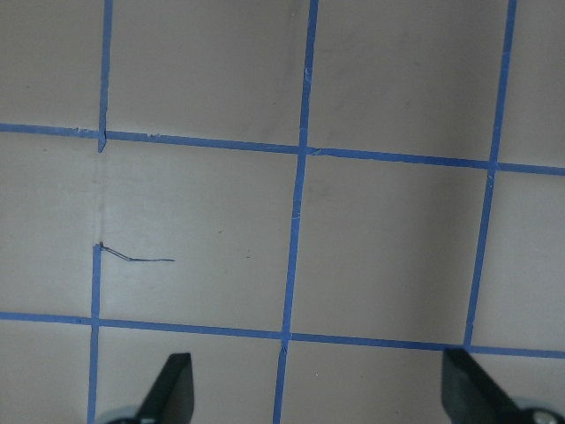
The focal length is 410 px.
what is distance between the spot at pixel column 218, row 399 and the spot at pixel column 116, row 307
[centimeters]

18.0

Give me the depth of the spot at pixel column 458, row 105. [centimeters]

50.0

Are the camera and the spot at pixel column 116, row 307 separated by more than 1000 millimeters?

no

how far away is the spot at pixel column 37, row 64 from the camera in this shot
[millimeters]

490

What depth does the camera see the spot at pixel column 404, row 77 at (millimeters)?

495

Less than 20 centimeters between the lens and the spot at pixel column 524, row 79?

no

